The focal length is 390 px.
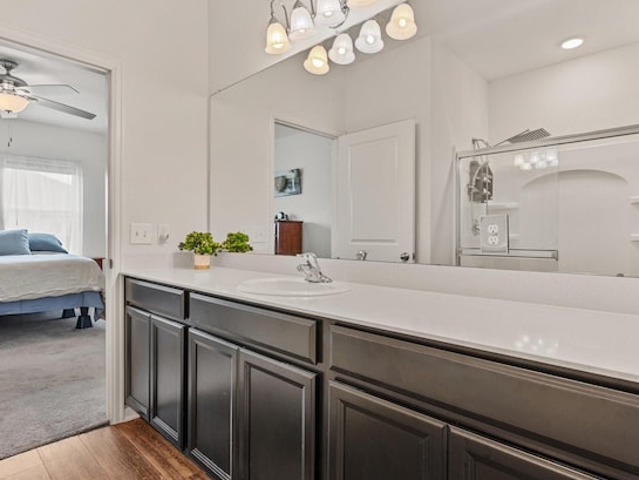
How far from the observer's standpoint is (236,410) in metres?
1.41

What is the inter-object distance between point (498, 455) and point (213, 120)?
2.44m

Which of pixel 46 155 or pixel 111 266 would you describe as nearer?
pixel 111 266

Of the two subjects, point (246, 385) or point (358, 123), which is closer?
point (246, 385)

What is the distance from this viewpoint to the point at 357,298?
1.34 m

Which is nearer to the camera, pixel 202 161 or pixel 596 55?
pixel 596 55

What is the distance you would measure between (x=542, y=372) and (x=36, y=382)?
3267mm

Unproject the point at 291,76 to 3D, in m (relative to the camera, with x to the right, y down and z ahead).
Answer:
(-0.16, -0.91, 2.16)

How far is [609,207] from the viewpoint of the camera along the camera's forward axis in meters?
1.13

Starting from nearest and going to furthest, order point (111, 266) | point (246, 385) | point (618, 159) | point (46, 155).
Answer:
point (618, 159) < point (246, 385) < point (111, 266) < point (46, 155)

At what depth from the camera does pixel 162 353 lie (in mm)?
1860

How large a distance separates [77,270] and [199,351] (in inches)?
136

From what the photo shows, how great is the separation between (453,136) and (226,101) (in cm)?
164

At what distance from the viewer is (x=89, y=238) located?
6.40 metres

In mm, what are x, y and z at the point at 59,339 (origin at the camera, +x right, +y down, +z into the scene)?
(-2555, 977, 3858)

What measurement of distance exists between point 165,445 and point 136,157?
1563 mm

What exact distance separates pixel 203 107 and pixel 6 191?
189 inches

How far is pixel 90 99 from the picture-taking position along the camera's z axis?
467 centimetres

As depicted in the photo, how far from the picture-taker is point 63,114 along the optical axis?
538 centimetres

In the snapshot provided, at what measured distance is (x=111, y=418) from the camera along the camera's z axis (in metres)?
2.19

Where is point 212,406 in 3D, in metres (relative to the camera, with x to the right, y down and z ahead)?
(-0.42, 0.65, 1.54)

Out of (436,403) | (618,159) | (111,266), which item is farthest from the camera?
(111,266)

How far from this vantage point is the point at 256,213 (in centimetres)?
238
